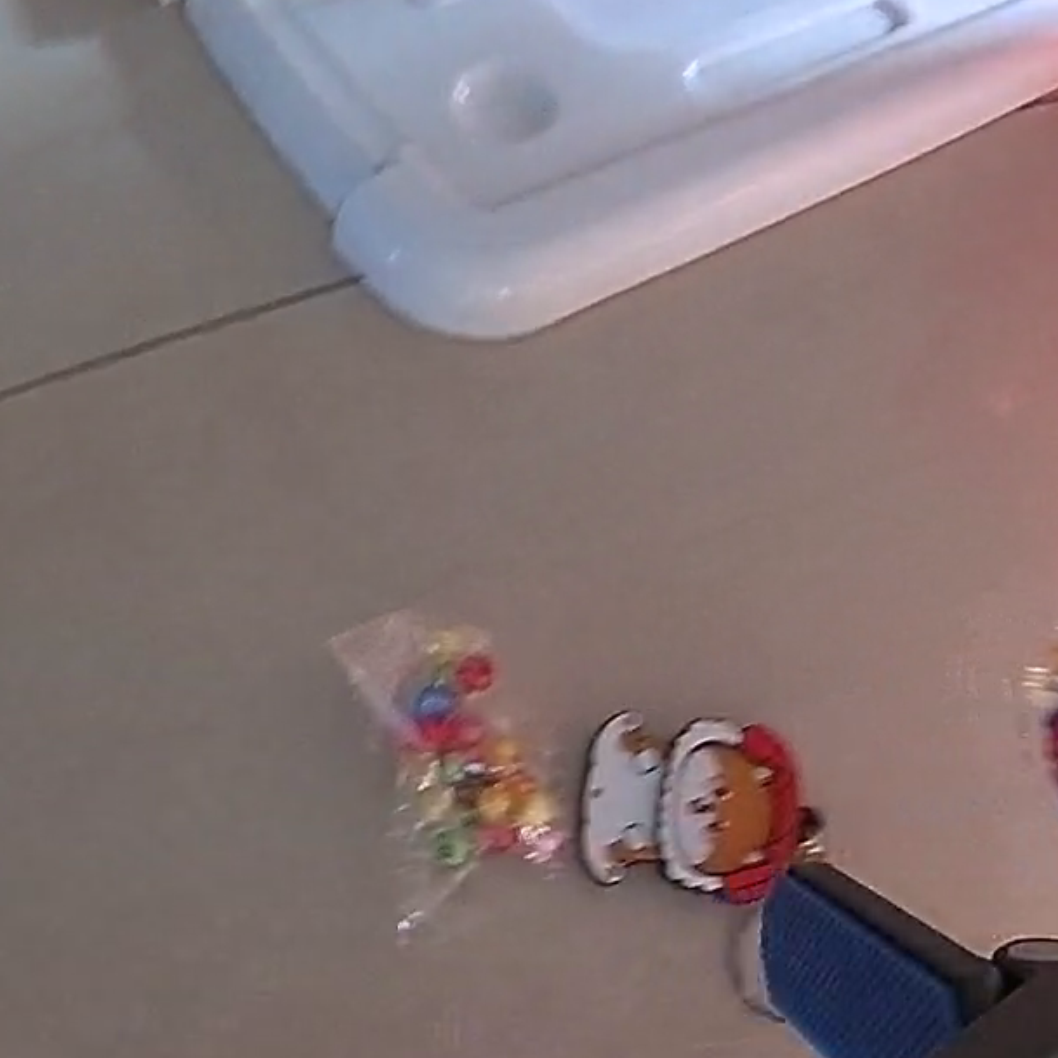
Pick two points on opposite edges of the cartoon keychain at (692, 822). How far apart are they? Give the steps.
Physical size ≈ 3.5 cm
Edge pixels: (684, 886), (706, 719)
Size in the image = √((706 − 684)² + (886 − 719)²) = 168 px
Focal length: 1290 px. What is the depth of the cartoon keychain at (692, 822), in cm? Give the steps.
Distance from the camera = focal length × physical size / size in the image = 1290 × 3.5 / 168 = 26.9 cm
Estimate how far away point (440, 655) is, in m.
0.27
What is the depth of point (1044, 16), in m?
0.33
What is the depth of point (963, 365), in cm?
30.3
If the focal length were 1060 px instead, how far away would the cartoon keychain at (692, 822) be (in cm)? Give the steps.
Distance from the camera = focal length × physical size / size in the image = 1060 × 3.5 / 168 = 22.1 cm
